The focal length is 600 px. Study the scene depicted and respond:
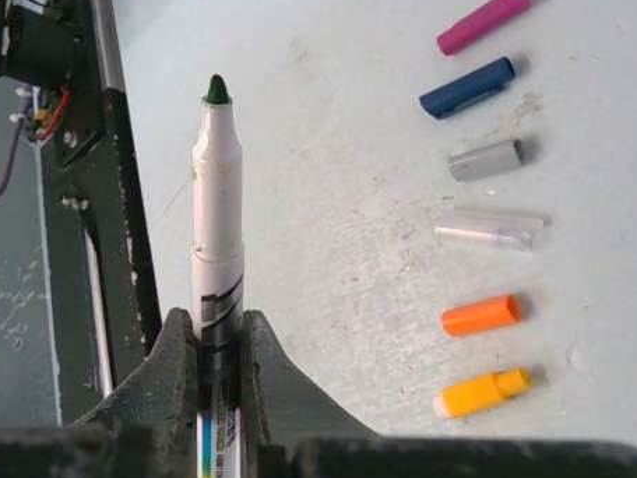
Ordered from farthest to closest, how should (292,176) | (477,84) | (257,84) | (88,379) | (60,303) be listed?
(60,303)
(88,379)
(257,84)
(292,176)
(477,84)

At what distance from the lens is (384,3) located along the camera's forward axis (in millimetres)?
335

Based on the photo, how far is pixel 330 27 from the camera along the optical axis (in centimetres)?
35.5

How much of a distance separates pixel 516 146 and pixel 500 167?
0.01 m

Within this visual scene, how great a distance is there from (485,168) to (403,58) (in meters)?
0.08

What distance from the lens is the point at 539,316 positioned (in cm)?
26.3

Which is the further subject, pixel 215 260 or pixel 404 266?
pixel 404 266

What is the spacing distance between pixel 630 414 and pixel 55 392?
16.41 inches

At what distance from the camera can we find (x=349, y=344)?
315 mm

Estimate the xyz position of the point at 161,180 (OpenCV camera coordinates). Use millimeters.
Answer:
(-117, -43, 435)

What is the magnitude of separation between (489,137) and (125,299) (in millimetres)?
285

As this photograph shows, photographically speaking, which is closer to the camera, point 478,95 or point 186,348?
point 186,348

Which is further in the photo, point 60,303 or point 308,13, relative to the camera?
point 60,303

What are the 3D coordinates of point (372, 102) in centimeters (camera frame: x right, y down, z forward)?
(2.7, -7.2, 33.0)

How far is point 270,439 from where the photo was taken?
0.07 m

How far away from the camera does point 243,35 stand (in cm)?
40.2

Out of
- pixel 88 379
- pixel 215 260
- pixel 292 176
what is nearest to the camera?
pixel 215 260

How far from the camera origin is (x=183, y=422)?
0.08m

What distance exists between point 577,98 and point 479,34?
0.06 metres

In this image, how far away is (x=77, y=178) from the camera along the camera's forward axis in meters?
0.51

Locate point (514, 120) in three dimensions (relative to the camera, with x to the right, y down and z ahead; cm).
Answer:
(8.5, -5.2, 28.2)

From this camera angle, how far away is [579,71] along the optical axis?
0.27 meters

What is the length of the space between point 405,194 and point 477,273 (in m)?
0.05
